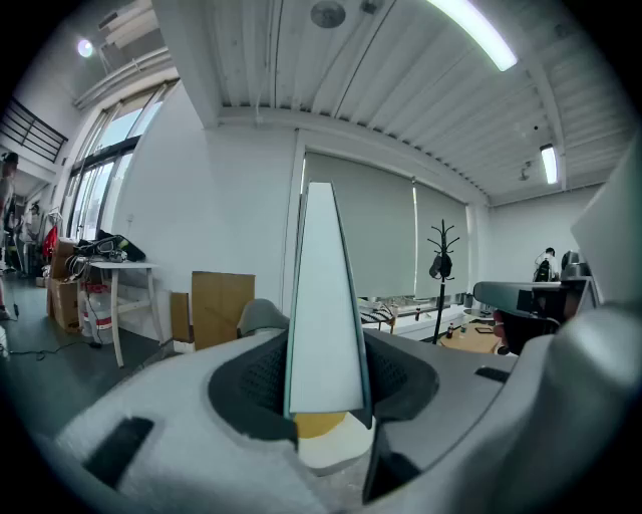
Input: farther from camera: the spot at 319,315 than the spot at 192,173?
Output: No.
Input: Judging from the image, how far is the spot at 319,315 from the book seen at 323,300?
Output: 0.01 m.
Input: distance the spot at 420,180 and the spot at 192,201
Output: 3.21 m.
